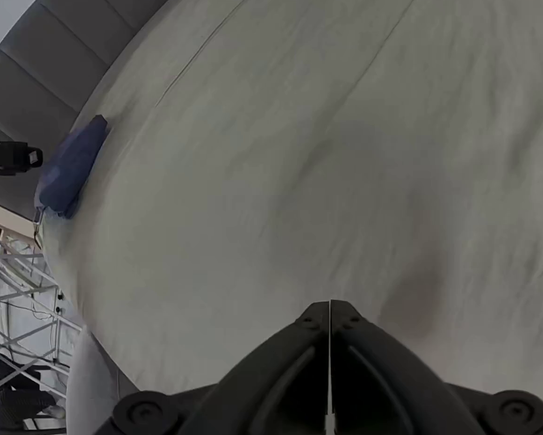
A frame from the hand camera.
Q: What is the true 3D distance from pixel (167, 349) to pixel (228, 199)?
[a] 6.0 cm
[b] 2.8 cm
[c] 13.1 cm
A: [c]
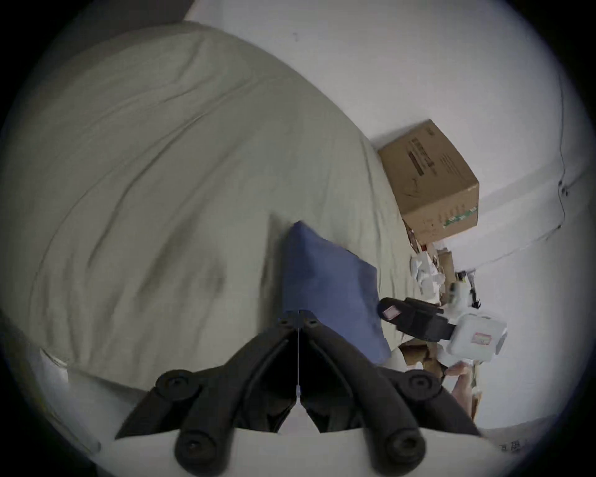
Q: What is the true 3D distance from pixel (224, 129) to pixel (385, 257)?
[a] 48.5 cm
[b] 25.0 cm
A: [a]
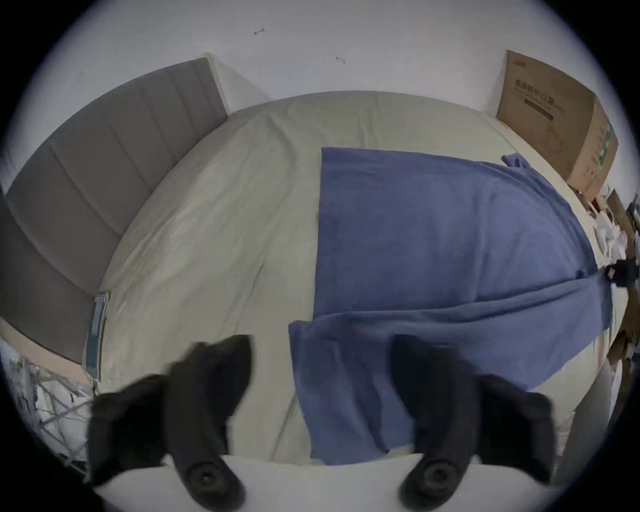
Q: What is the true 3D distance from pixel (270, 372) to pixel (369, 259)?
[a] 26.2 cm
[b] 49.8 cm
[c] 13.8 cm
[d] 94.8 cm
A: [c]
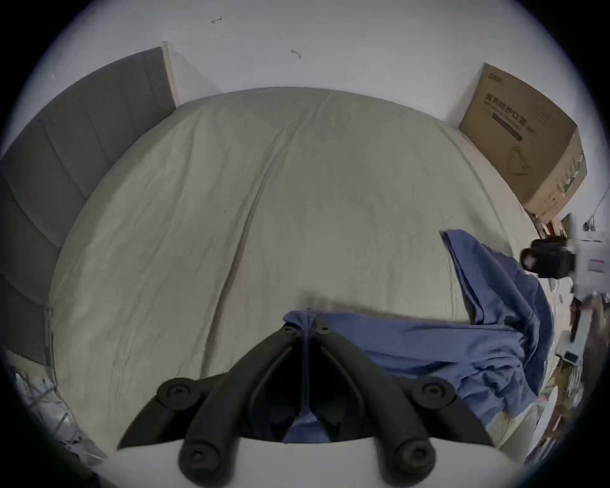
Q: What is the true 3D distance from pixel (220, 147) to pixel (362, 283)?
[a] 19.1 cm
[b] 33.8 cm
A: [b]
